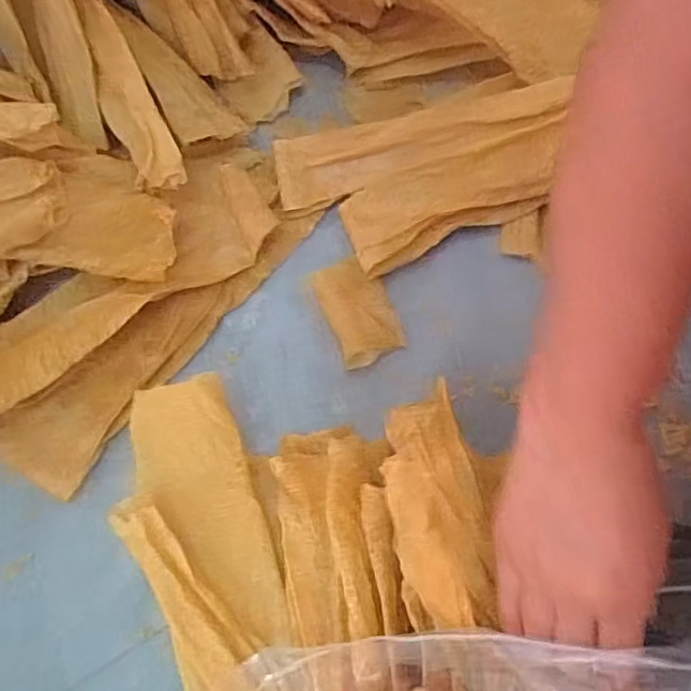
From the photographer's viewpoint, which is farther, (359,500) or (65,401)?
(65,401)

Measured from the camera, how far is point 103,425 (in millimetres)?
487

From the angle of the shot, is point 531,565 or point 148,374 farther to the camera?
point 148,374

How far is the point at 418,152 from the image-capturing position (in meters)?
0.55

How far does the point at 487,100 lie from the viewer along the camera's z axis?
1.814 feet

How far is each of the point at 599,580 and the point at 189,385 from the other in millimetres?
267

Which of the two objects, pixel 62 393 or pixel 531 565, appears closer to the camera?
pixel 531 565

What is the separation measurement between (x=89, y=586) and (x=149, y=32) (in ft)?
1.53

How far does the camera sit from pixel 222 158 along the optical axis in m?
0.57

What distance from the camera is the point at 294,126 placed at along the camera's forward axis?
0.60 metres

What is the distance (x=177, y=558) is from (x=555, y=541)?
0.23m

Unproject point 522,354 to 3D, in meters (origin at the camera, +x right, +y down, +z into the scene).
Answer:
(0.148, 0.007, 0.533)

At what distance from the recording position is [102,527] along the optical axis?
1.558 feet

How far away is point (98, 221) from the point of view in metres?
0.48

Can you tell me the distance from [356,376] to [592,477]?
247 millimetres

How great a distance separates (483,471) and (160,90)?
40.5 cm

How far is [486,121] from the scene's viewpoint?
550mm

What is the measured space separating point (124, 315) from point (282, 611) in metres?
0.24

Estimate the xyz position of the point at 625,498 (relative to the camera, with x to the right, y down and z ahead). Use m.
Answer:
(0.129, 0.070, 0.296)

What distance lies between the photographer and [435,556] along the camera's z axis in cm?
33.9

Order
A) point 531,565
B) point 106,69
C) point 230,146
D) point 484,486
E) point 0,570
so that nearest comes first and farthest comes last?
point 531,565
point 484,486
point 0,570
point 106,69
point 230,146

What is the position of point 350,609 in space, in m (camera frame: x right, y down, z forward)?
(0.003, 0.158, 0.394)

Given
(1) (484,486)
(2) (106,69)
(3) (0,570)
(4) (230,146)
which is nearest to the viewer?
(1) (484,486)
